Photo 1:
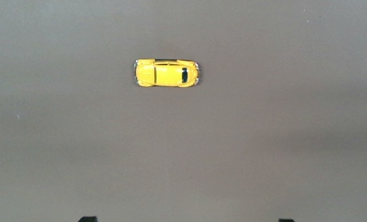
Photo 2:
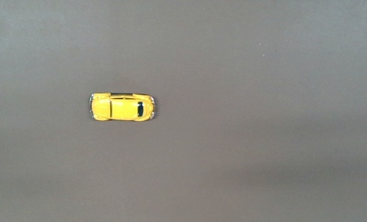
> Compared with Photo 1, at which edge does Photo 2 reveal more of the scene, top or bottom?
top
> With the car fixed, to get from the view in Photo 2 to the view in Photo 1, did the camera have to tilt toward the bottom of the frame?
yes
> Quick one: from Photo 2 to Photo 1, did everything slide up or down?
up
